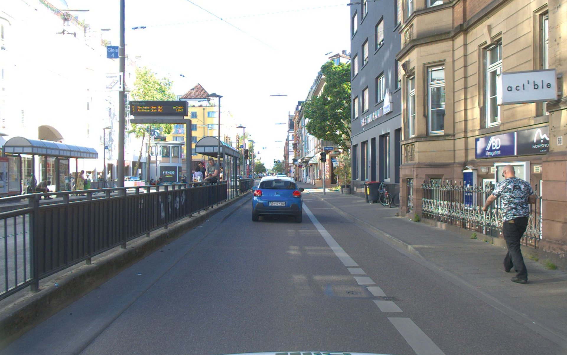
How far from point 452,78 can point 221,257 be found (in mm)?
9518

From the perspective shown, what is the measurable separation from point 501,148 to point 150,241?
864 cm

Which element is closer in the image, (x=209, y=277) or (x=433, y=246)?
(x=209, y=277)

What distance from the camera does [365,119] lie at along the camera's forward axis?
29.1 metres

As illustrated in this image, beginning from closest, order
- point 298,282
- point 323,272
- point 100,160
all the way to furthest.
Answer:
point 298,282 → point 323,272 → point 100,160

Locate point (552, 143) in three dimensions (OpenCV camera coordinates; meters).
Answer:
(4.61, -0.52, 8.29)

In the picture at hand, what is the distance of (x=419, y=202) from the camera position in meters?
15.3

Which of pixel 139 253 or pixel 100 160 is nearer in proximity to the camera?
pixel 139 253

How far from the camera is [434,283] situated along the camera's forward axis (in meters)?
7.25

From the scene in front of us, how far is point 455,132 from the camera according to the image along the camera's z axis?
14631mm

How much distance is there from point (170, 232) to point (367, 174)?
2156 cm

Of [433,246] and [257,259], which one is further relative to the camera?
[433,246]

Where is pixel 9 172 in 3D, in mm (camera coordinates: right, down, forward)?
(-12865, -71, 22025)

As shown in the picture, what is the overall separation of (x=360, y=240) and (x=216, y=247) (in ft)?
12.1

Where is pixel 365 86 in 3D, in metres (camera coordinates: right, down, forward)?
(4.86, -5.23, 29.89)

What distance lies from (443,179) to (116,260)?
35.5 ft

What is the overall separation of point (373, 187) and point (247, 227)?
39.9 feet

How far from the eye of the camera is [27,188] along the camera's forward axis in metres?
24.1

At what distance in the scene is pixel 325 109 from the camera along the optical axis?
145ft

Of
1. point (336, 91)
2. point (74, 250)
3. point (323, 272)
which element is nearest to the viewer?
point (74, 250)

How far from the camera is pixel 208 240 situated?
1100cm

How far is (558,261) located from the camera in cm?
792

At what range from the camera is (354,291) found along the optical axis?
22.2ft
